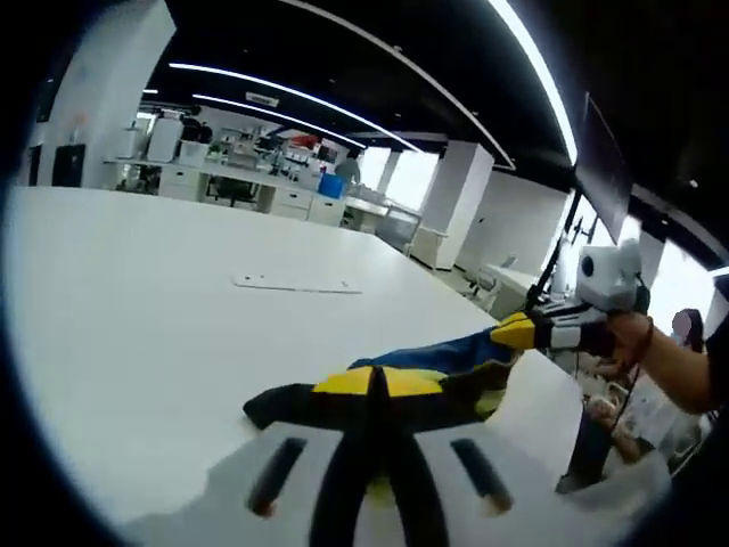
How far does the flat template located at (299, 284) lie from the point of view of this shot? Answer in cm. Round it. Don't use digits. Fifty centimetres
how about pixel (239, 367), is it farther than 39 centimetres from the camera No
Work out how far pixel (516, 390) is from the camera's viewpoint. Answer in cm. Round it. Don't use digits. Thirty-eight centimetres
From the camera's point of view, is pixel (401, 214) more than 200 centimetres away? Yes
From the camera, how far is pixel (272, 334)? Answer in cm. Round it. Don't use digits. Thirty-three centimetres
